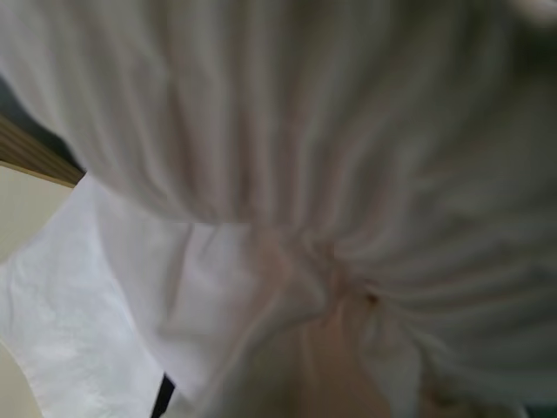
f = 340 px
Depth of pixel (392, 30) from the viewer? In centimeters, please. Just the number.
10.2
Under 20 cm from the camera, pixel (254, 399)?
yes
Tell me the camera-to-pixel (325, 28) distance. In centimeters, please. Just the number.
10.6
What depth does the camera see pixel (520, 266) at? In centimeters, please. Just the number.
10.9
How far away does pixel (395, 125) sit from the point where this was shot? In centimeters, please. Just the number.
11.1
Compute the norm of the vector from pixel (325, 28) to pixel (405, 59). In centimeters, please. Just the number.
2.6
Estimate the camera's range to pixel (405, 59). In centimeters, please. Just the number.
10.5
